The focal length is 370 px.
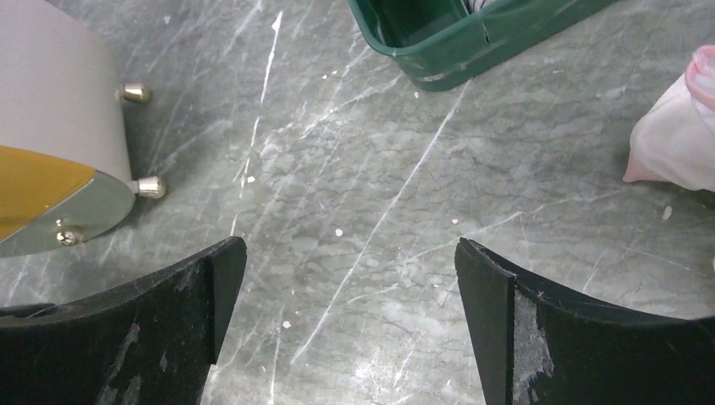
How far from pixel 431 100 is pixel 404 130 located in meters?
0.03

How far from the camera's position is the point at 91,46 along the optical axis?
36.6 centimetres

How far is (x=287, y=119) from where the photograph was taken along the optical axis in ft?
1.15

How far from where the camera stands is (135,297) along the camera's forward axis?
8.7 cm

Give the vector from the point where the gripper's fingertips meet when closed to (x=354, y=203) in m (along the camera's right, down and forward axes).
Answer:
(-0.002, -0.016, 0.161)

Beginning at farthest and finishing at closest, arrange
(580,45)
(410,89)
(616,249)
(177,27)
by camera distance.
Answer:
(177,27) > (410,89) > (580,45) > (616,249)

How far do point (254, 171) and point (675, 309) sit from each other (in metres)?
0.34

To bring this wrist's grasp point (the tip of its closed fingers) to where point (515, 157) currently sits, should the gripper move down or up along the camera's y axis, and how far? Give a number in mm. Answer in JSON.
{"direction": "up", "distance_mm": 50}

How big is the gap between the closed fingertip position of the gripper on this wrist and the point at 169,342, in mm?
74

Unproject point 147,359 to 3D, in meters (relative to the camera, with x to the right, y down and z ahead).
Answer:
(-0.050, 0.037, 0.084)

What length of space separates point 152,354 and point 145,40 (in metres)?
0.50

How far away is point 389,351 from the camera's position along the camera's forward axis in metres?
0.28

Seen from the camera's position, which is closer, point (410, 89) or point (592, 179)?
point (592, 179)

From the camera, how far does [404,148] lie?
298 mm

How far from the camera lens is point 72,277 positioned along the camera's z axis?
45.9 cm

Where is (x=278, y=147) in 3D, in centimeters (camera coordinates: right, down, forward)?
(-8.2, -5.1, 35.1)

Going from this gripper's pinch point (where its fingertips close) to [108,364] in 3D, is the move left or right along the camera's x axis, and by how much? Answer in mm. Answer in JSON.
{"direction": "left", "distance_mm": 44}

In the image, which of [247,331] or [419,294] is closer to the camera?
[419,294]

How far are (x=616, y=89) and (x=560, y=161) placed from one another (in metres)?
0.06

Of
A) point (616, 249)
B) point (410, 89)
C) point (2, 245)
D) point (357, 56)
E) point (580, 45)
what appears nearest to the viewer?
point (616, 249)

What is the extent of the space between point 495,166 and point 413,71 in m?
0.09

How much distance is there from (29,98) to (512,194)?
0.38 m

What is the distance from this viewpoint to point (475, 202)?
0.27 m

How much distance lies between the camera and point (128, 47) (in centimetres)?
47.5

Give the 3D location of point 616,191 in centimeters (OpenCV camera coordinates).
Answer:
(16.3, -0.6, 23.4)

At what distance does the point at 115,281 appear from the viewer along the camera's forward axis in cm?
42.4
